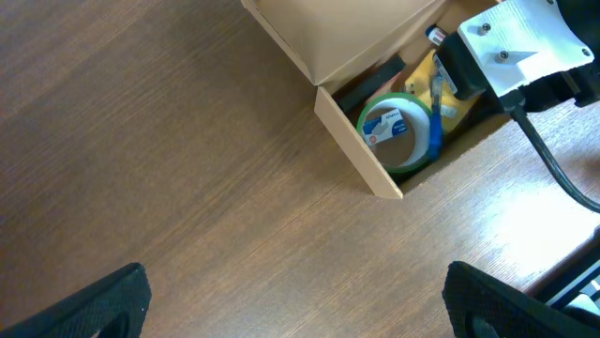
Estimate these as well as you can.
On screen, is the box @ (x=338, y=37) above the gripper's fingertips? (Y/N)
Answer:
Y.
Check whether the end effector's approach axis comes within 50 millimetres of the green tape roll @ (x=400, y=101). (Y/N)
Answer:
N.
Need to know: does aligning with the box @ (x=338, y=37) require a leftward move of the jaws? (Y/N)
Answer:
N.
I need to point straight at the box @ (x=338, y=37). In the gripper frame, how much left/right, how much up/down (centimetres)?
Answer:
Move 3.7 centimetres to the right and 5.8 centimetres up.
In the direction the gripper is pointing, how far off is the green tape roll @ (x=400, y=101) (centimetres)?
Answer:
27.4 centimetres from the fingertips.
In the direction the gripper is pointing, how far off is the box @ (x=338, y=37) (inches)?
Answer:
The box @ (x=338, y=37) is 9.9 inches ahead.
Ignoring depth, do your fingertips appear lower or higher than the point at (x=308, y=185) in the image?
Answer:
The fingertips are lower in the image.
